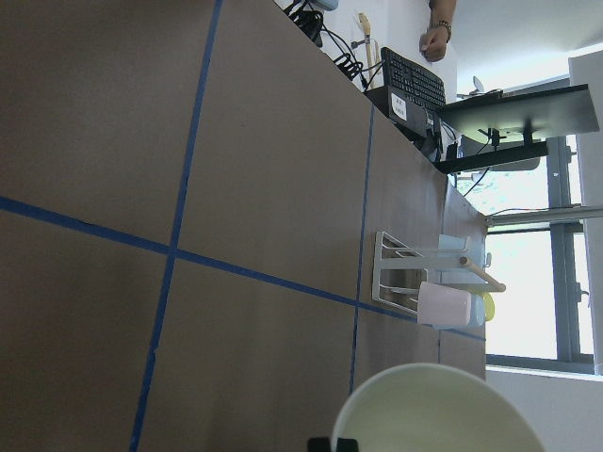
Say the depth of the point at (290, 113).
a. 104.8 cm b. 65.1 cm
b. 65.1 cm
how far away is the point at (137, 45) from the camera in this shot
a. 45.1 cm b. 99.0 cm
a. 45.1 cm
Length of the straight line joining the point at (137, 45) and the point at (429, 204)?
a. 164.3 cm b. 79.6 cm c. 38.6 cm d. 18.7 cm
b. 79.6 cm
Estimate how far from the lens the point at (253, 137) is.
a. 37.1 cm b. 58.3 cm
b. 58.3 cm
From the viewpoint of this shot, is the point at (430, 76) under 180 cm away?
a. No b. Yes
b. Yes
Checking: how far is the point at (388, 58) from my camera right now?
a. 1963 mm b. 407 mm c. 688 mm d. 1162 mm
d. 1162 mm
